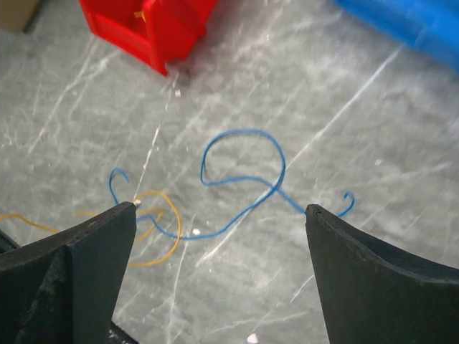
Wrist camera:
Would the small red bin near (157, 37) mostly fit inside a crop of the image's right half? -> no
To look directly at the small red bin near (157, 37), should a person facing the camera head-on turn right or left? -> right
